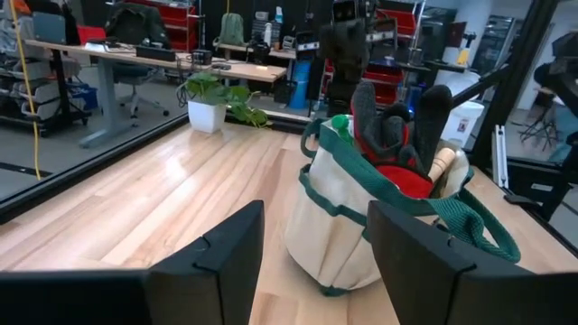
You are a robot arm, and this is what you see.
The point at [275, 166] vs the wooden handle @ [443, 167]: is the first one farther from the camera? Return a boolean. true
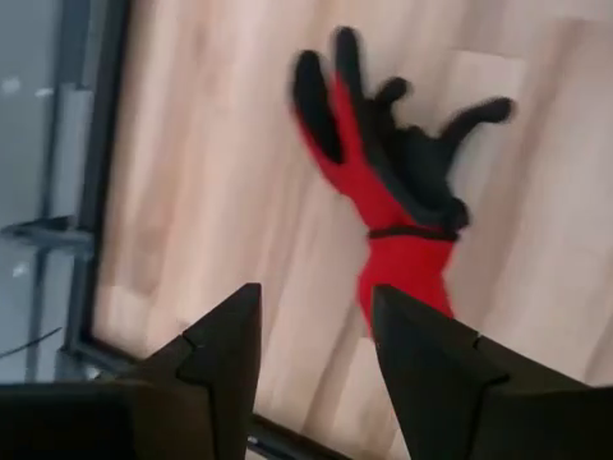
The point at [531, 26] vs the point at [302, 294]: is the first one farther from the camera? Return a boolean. false
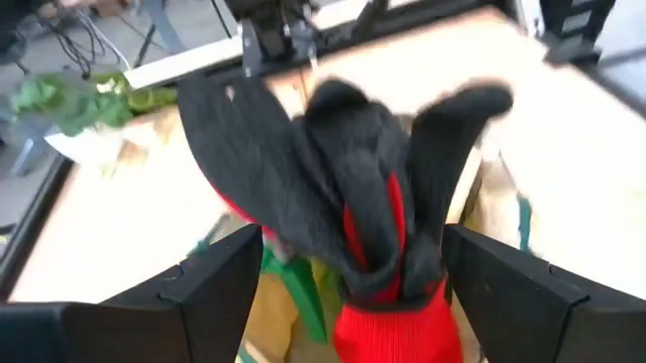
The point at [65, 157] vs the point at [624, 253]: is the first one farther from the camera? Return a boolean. true
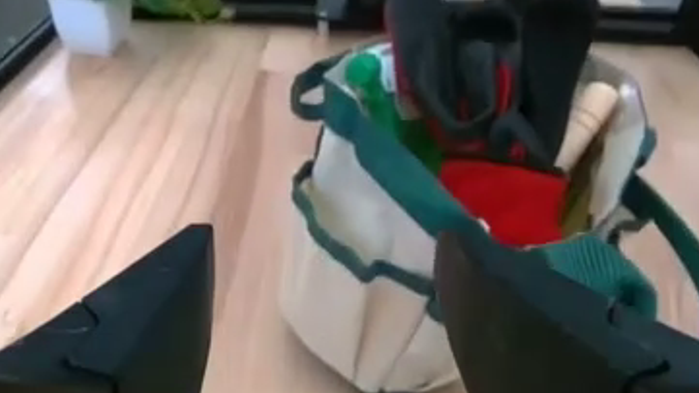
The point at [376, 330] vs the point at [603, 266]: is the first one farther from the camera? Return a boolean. true
